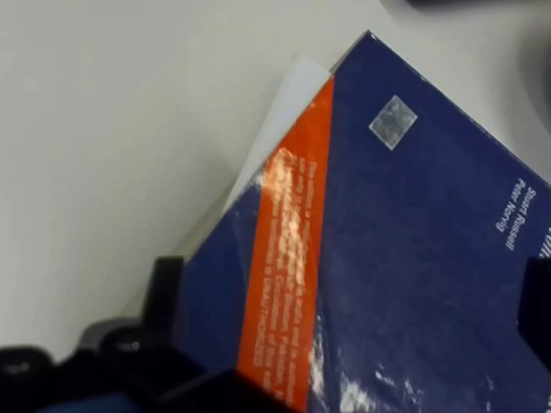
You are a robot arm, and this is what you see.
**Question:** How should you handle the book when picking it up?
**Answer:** Grip it firmly by its edges and keep it level so that it doesn't slip or fall open.

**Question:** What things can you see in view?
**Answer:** I can see a dark blue book with an orange strip, something white sticking out from under it, and dark gripper parts at the edges.

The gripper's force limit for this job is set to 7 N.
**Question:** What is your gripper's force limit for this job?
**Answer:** It is 7 N.

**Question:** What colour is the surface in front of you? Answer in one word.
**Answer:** White

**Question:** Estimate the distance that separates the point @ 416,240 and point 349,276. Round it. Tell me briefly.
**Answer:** approx 0.04 metres

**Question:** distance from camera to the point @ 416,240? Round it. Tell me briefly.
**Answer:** 0.24 metres.

